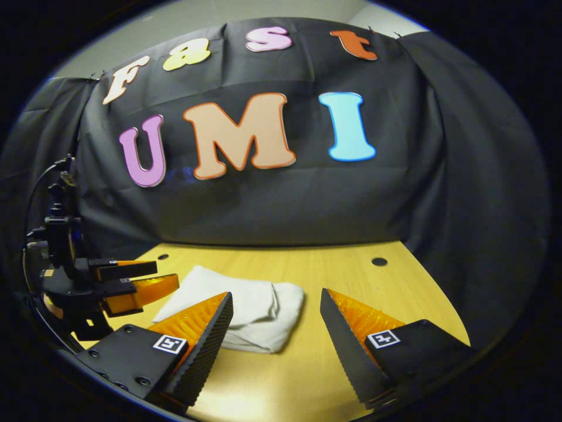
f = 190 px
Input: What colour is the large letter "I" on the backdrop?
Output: The letter "I" is light blue.
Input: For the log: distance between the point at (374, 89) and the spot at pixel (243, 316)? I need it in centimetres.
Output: 92.7 centimeters
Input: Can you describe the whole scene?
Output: A wide fisheye view shows gripper fingers with orange inner parts reaching over a light wooden table, where a folded pale cloth lies. Another gripper is visible at the left. Behind the table hangs a dark curtain decorated with colourful letters.
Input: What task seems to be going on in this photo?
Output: A robot gripper seems to be about to handle or fold a piece of cloth, with another gripper nearby on the left.
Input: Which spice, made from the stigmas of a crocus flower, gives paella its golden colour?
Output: Saffron
